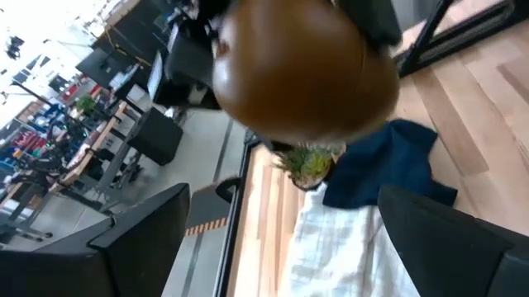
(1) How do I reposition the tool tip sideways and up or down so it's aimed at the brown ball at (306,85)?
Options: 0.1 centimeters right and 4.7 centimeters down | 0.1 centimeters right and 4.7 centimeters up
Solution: 0.1 centimeters right and 4.7 centimeters up
